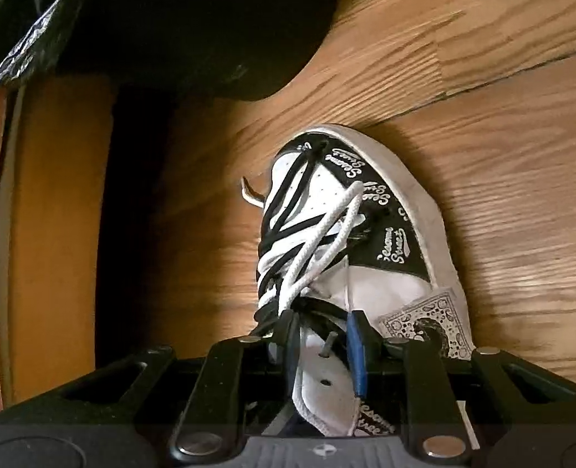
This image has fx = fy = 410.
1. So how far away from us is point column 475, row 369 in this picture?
It's 8.3 centimeters away.
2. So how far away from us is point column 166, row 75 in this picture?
It's 34.0 centimeters away.
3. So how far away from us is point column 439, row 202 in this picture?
It's 24.6 centimeters away.
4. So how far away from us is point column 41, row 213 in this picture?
It's 42.3 centimeters away.
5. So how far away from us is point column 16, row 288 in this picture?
It's 38.8 centimeters away.
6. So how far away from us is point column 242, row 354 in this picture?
It's 9.3 centimeters away.
